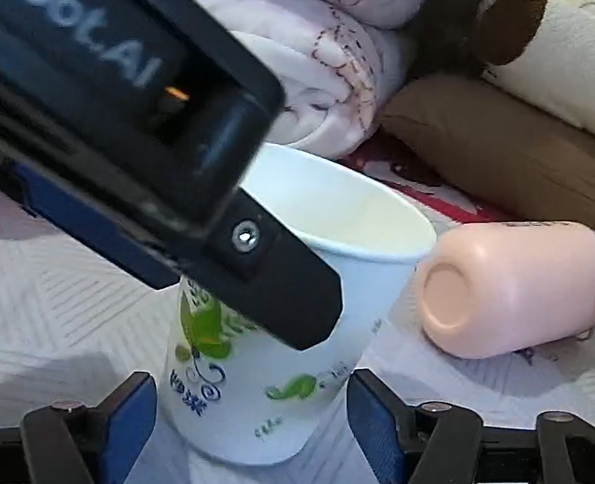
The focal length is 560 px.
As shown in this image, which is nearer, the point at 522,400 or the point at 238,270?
the point at 238,270

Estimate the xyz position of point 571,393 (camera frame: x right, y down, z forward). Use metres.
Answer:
(0.133, 0.071, 0.238)

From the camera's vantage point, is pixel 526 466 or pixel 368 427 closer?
pixel 526 466

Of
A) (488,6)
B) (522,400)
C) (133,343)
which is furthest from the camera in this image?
(488,6)

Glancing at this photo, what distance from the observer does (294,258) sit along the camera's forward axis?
9.9 centimetres

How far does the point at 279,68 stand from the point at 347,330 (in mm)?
314

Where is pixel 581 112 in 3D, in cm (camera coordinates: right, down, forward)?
(26.5, -12.1, 45.8)

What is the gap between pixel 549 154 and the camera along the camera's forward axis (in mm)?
469

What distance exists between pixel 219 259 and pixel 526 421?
0.18 metres

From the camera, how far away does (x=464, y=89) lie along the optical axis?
1.605ft

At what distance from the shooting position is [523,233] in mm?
237

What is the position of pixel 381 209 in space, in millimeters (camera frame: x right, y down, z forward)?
(22, -8, 144)

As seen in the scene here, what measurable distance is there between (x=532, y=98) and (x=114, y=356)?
17.51 inches

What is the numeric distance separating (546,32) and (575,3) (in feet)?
0.14

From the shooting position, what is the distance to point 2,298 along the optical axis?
191 mm

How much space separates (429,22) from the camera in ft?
1.97

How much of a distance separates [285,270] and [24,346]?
123mm

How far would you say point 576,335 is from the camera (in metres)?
0.28

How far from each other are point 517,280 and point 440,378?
0.172 feet

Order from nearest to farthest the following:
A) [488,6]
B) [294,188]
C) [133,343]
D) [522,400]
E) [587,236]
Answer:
[294,188] → [133,343] → [522,400] → [587,236] → [488,6]

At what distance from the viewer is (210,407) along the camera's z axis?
13.6 centimetres

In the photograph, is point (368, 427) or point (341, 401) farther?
point (341, 401)

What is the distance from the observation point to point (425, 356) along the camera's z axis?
0.23 meters
